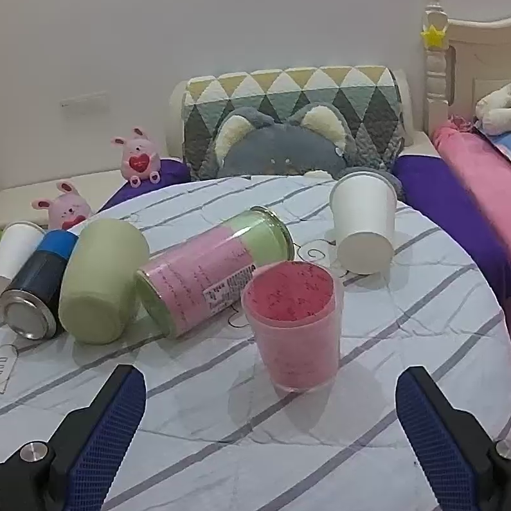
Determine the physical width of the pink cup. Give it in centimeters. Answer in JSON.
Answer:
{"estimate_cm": 5.4}
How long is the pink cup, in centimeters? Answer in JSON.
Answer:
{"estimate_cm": 8.8}
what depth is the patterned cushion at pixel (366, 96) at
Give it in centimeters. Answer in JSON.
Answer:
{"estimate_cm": 103.3}
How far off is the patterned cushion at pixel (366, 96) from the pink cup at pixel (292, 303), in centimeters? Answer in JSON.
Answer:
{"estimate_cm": 94.4}
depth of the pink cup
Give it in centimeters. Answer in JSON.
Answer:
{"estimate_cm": 28.6}
